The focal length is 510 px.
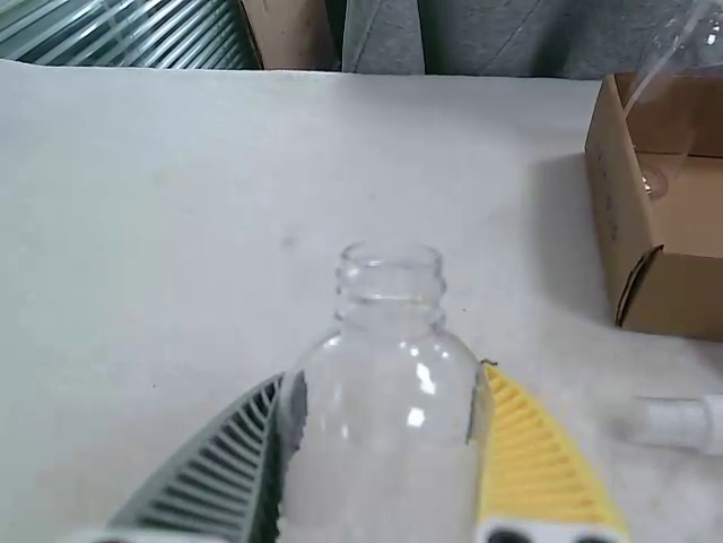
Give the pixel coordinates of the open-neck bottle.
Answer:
(390, 375)

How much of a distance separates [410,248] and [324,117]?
173mm

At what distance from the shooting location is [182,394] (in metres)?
0.252

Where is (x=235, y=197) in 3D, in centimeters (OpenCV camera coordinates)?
(-9.0, -5.1, 35.8)

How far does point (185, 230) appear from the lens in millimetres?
338

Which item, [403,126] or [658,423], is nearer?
[658,423]

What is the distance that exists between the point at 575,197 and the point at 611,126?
0.154 ft

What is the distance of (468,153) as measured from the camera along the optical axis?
1.200 feet

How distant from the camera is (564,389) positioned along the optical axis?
0.760 ft

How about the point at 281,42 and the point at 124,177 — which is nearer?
the point at 124,177

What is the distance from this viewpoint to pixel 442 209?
32.6 centimetres

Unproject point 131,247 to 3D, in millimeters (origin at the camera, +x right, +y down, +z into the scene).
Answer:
(-150, -15, 332)

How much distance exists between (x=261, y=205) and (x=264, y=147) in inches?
2.82

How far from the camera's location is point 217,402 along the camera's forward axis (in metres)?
0.246

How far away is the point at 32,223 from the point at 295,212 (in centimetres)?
18.9

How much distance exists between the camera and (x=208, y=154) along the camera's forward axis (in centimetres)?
39.9

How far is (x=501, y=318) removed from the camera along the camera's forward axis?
0.862 feet

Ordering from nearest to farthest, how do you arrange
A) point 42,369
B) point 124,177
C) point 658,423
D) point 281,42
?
1. point 658,423
2. point 42,369
3. point 124,177
4. point 281,42
